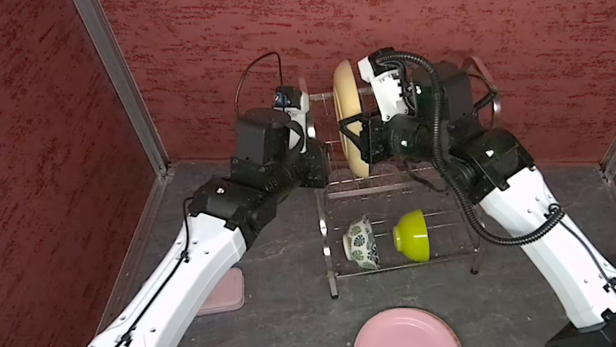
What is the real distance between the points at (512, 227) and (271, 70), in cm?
71.1
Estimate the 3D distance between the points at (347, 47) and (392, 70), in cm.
41.7
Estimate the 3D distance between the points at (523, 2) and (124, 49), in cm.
83.6
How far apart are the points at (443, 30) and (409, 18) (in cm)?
7.6
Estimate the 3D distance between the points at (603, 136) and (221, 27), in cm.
94.7
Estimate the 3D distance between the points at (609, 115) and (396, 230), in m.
0.63
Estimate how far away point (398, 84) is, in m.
0.63
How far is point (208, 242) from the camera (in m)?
0.51
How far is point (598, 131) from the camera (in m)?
1.19
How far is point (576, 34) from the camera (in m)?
0.97
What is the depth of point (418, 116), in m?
0.57
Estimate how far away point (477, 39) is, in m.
0.98
